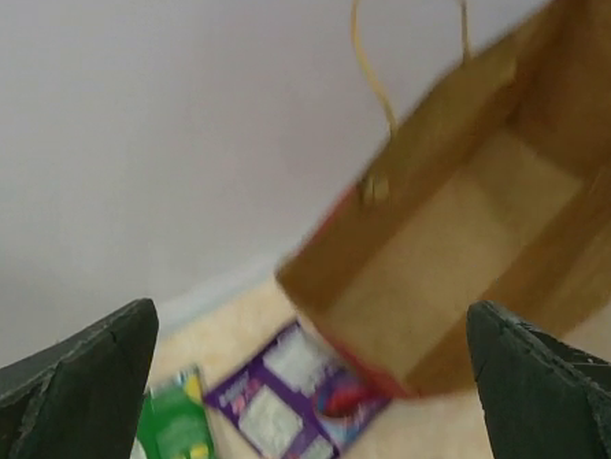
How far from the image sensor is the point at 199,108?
21.73 inches

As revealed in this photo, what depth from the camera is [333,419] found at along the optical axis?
0.512 meters

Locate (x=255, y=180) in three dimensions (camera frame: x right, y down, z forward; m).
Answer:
(-0.059, -0.058, 0.633)

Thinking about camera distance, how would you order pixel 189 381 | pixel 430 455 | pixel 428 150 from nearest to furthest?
pixel 428 150 → pixel 430 455 → pixel 189 381

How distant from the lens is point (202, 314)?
2.237ft

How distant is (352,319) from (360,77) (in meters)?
0.273

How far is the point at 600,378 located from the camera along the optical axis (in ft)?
0.288

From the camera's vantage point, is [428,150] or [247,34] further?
[247,34]

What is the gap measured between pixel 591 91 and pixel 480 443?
1.068 feet

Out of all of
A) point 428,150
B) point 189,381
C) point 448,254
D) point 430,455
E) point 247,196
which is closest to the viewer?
point 428,150

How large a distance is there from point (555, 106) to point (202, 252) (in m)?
0.422

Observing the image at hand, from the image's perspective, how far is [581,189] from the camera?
504 mm

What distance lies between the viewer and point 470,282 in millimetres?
531

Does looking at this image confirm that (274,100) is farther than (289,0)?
Yes

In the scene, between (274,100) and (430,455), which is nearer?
(430,455)

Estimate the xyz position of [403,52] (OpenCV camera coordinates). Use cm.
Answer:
(11.1, -20.1, 61.3)

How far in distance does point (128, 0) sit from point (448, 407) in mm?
478

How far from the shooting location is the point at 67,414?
96 millimetres

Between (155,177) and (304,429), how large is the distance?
0.996ft

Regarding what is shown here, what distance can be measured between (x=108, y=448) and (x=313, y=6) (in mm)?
503

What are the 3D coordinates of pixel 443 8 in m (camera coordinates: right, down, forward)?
(0.153, -0.246, 0.600)

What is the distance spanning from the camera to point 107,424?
11.4cm

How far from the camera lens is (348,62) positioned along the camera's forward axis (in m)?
0.592
